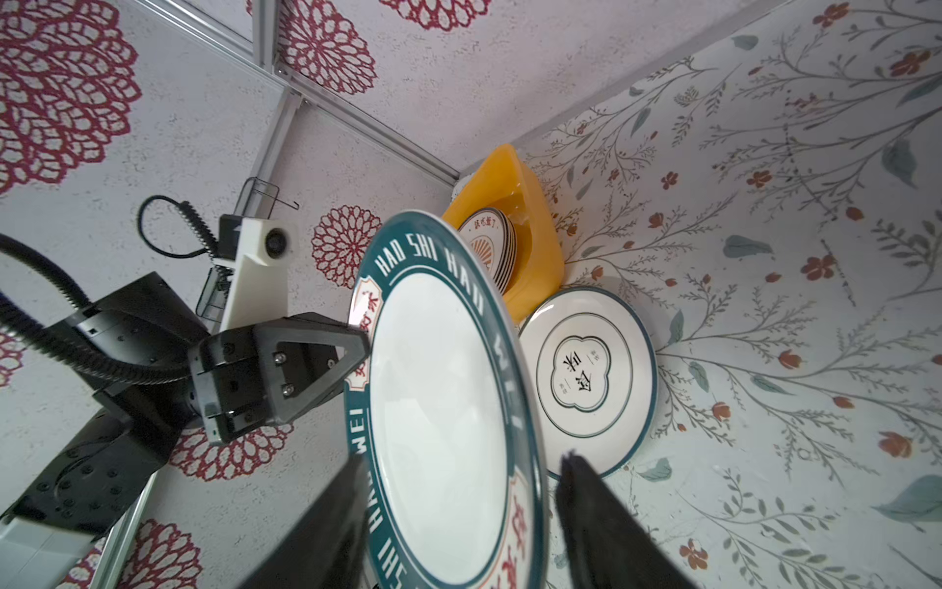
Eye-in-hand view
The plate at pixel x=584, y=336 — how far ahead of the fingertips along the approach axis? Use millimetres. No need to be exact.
Around 229 millimetres
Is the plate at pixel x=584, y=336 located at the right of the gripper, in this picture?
Yep
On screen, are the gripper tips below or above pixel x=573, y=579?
Above
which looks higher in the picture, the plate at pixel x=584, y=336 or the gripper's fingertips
The plate at pixel x=584, y=336
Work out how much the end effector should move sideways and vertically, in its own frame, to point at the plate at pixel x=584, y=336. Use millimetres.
Right by 127 millimetres, then down by 116 millimetres
